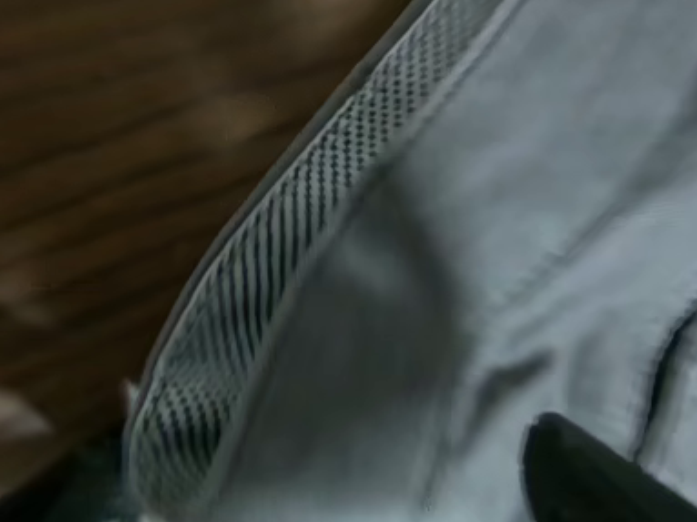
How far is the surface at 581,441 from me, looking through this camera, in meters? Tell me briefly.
The estimated depth of the surface at 581,441 from the camera is 0.082 m.

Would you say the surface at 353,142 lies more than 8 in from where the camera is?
No

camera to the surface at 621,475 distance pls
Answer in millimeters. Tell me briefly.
The distance from the camera to the surface at 621,475 is 72 mm.

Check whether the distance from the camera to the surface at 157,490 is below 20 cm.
Yes

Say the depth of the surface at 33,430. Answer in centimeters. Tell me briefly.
Relative to the camera, the surface at 33,430 sits at a depth of 9.2 cm.

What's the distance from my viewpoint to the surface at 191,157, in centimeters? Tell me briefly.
Relative to the camera, the surface at 191,157 sits at a depth of 9.1 cm.

